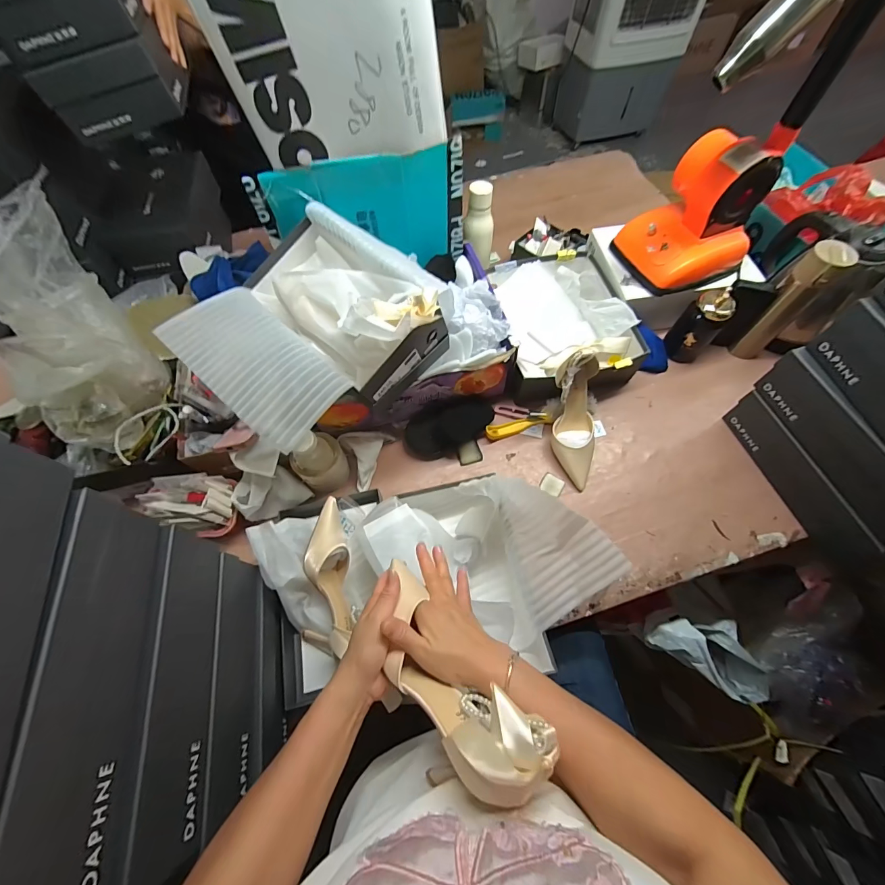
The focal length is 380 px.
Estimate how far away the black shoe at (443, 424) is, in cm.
74.6
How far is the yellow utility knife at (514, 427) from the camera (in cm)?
75.7
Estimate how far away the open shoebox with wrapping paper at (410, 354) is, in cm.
61.3
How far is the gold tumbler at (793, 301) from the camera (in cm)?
72.7
